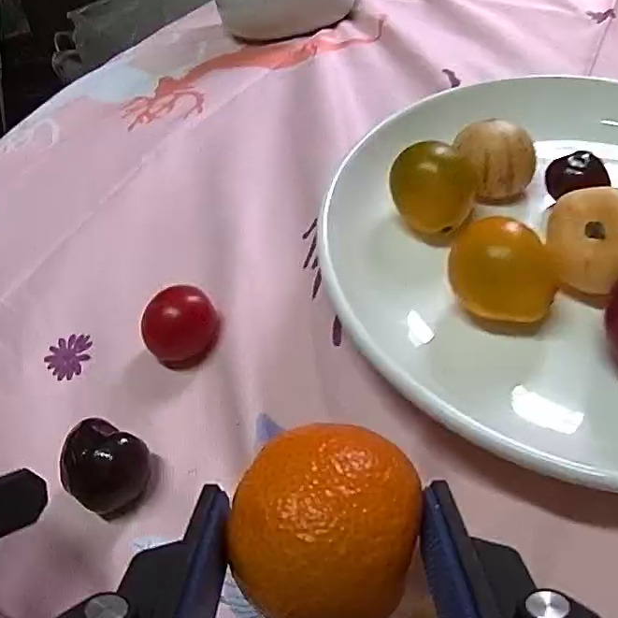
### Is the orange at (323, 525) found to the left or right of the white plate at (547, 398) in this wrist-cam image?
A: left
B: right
A

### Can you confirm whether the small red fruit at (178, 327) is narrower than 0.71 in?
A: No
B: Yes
A

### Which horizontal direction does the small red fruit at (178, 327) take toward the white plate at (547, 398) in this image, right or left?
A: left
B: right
B

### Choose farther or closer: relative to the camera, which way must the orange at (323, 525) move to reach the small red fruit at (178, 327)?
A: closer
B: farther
B

